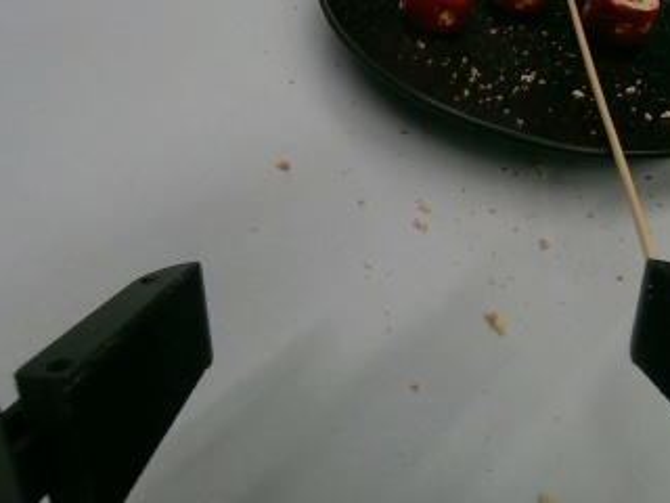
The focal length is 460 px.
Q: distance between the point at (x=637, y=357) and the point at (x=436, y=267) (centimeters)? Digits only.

6.8

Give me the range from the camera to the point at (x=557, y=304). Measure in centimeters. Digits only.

14.0

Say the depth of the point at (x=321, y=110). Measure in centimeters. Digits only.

18.6

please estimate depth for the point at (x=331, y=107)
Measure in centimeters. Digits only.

18.7

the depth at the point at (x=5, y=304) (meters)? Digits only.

0.139

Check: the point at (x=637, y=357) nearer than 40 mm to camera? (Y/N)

N

